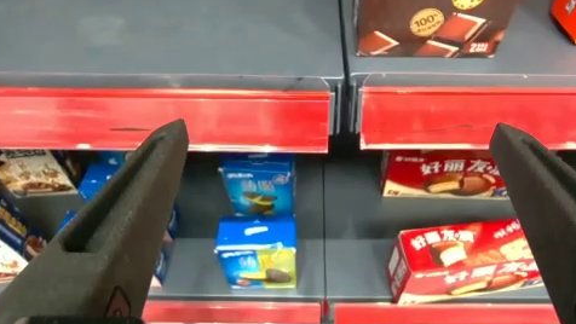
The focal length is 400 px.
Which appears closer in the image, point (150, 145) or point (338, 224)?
point (150, 145)

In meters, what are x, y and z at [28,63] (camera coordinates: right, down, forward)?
(-0.168, -0.064, 0.263)

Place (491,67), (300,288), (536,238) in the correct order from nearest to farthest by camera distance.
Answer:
(536,238) < (491,67) < (300,288)

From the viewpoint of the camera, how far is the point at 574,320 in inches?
3.23

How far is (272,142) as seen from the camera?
26.3 centimetres

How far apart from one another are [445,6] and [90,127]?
233mm

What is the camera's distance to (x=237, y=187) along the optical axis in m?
0.579

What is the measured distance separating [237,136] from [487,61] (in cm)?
16.9

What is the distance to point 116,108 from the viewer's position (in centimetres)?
25.6

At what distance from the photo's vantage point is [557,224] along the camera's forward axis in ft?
0.283

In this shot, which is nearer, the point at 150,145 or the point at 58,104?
the point at 150,145

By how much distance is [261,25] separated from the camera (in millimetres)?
282

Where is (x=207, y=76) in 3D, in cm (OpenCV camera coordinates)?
(-5.0, -5.4, 24.9)

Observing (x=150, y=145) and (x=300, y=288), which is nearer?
(x=150, y=145)

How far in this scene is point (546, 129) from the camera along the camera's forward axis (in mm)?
242

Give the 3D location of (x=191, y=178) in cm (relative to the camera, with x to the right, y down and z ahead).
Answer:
(-16.5, 2.8, 69.7)

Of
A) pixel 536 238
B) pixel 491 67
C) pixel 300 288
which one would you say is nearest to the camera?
pixel 536 238

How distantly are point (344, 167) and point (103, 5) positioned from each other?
0.479 m

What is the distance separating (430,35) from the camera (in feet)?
0.765

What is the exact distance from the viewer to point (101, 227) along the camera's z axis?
8.6 centimetres

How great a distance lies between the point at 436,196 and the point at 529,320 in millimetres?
221

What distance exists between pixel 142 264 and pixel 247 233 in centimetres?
41.2

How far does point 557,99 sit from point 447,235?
29.6 cm
